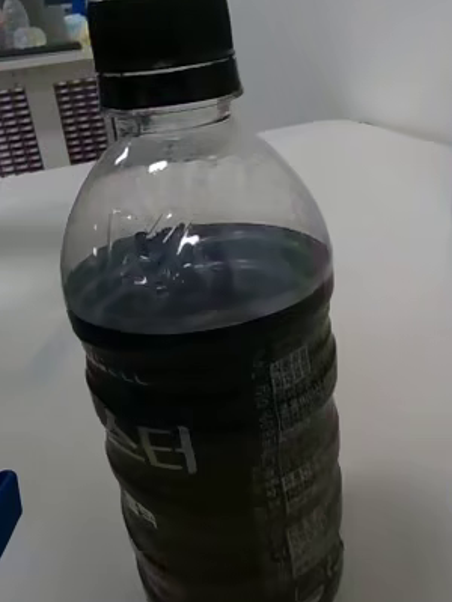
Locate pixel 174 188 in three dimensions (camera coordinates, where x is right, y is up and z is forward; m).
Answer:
(-0.011, 0.024, 0.126)

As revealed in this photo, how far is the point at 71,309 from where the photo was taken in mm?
137

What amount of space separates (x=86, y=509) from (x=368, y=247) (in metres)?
0.305

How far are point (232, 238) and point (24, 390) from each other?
0.243 meters

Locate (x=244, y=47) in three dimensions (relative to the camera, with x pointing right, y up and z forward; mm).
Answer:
(40, 534, 1254)

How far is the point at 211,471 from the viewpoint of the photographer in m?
0.141

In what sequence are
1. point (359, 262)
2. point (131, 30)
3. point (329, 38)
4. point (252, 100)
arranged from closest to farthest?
point (131, 30), point (359, 262), point (329, 38), point (252, 100)

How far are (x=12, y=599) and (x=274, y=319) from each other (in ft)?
0.514

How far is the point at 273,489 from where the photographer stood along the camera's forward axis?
14.8cm

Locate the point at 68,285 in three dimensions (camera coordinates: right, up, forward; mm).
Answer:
(-36, 4, 138)

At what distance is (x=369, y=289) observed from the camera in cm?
39.7

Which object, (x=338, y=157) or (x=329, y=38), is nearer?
(x=338, y=157)

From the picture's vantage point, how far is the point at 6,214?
2.174 feet

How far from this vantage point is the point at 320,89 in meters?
0.996

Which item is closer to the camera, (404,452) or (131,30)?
(131,30)

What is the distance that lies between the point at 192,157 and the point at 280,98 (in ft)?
3.573

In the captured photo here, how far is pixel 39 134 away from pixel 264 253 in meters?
1.572

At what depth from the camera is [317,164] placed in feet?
2.322

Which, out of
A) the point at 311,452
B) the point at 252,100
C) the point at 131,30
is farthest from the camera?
the point at 252,100

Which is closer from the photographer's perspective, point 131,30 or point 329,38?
point 131,30

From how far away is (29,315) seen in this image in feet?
1.377

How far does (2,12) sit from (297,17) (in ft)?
2.954

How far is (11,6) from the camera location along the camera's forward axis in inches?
60.14
